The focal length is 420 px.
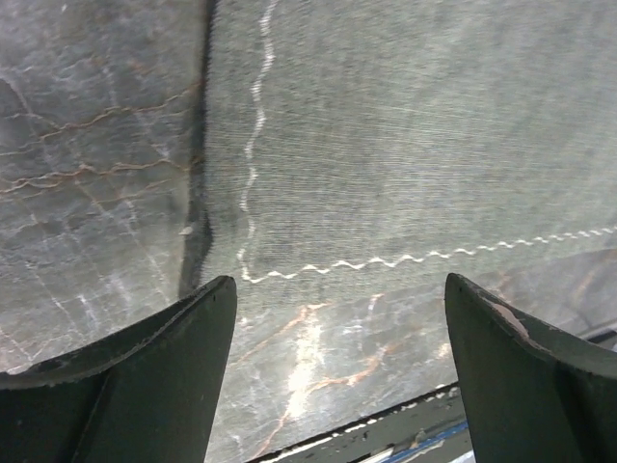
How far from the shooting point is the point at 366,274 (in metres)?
0.233

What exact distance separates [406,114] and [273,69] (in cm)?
7.1

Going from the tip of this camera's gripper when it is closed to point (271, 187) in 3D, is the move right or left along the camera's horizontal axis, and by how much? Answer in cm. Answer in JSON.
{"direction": "left", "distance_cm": 2.6}

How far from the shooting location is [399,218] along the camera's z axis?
0.741 ft

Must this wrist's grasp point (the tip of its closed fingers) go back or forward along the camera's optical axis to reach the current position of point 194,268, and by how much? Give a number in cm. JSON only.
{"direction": "forward", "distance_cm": 3.1}

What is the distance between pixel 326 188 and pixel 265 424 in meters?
0.150

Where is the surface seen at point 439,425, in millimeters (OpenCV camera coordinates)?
(120, 178, 371)

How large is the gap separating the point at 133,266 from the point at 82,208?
3.0cm

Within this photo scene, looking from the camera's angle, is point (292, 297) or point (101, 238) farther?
point (292, 297)

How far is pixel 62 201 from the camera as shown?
14.5cm

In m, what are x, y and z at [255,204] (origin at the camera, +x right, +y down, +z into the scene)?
(-0.022, -0.011, 0.181)

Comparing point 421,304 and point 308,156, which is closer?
point 308,156

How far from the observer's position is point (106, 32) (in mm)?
130

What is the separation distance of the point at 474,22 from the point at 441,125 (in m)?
0.050

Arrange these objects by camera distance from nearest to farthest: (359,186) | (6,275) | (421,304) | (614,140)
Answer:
1. (6,275)
2. (359,186)
3. (421,304)
4. (614,140)

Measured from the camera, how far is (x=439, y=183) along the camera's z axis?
0.229 meters

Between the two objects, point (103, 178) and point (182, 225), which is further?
point (182, 225)

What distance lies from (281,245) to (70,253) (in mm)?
83

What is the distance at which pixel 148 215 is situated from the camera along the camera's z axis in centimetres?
16.1

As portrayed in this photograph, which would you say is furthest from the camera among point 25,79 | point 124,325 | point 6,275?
point 124,325

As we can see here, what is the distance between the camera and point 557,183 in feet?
0.947

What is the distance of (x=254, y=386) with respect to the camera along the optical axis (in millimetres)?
230

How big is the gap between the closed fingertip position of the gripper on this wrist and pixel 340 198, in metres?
0.063

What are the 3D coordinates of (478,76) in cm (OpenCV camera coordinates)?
(8.8, -8.0, 20.8)

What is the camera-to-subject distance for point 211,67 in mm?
148

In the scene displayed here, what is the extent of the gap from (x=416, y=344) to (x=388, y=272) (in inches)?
3.24

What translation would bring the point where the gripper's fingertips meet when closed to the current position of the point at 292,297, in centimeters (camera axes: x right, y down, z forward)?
(-1.9, 1.5, 6.5)
